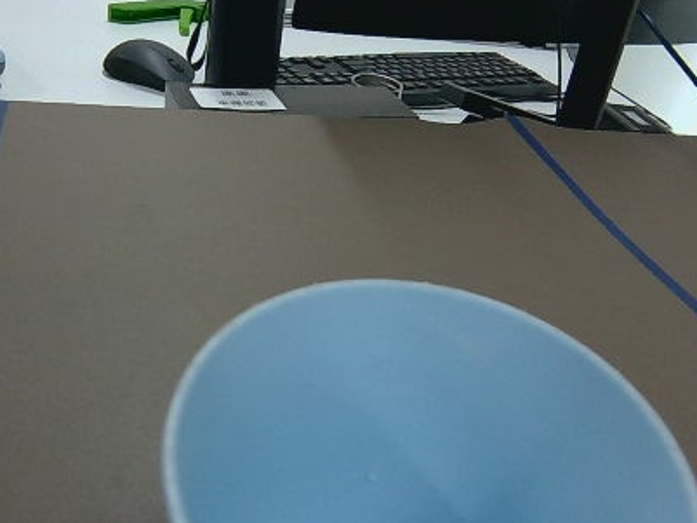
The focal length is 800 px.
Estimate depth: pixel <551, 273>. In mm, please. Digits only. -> 478
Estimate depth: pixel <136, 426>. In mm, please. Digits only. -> 315
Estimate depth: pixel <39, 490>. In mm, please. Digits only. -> 281
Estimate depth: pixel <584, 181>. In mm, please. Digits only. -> 601
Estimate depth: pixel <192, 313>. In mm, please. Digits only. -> 383
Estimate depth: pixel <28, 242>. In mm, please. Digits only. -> 408
